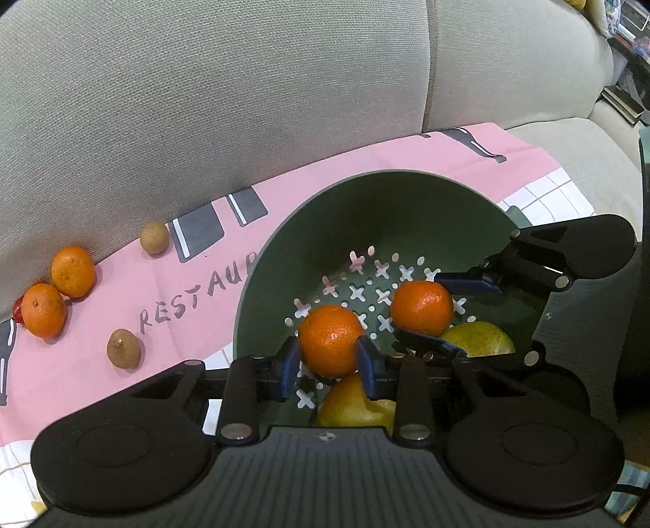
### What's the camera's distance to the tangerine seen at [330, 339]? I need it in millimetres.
142

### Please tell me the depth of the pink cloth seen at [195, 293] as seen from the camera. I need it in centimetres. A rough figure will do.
20

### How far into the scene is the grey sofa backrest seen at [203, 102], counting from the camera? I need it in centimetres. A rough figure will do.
18

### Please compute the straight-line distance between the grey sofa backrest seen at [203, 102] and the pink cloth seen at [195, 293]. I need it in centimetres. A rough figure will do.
14

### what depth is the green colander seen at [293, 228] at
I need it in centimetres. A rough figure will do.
15

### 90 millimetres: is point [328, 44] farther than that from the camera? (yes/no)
Yes

